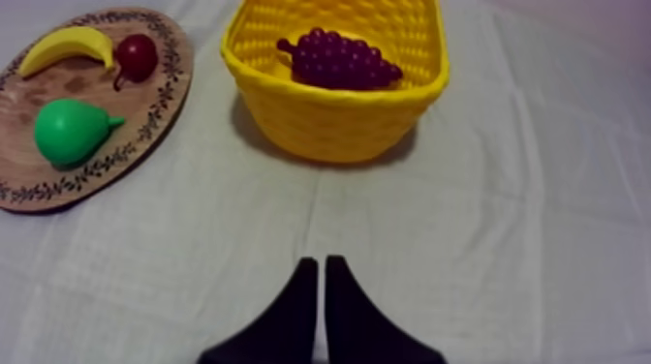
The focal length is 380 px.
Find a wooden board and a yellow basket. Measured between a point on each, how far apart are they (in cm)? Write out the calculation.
Wooden board: at (39, 189), depth ≈ 27.8 cm
Yellow basket: at (337, 127), depth ≈ 28.0 cm
Offset in the image plane ≈ 28.8 cm
Depth offset = 28.0 - 27.8 = 0.2 cm
Total distance = √(offset in the image plane² + depth offset²) = √(28.8² + 0.2²) = 28.8 cm
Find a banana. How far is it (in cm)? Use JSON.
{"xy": [77, 41], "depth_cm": 35.0}
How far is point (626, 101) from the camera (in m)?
0.484
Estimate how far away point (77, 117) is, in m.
0.278
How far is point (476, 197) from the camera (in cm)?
34.7
